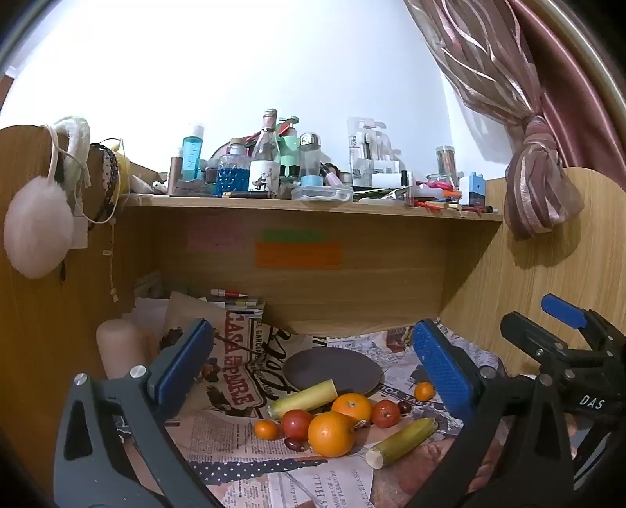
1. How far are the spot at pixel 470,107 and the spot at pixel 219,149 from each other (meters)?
roughly 0.596 meters
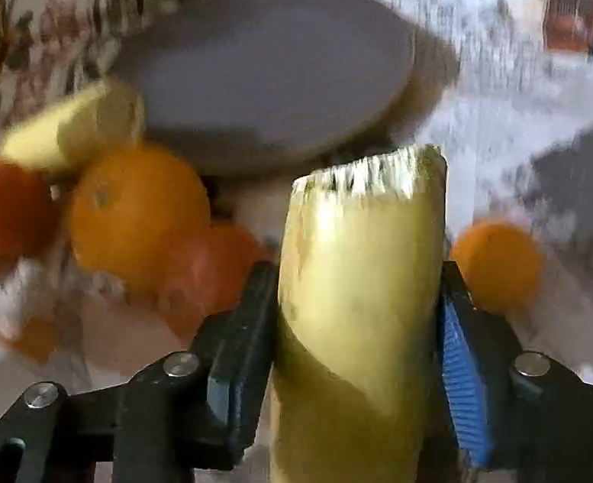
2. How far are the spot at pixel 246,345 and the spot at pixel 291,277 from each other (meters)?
roughly 0.020 meters
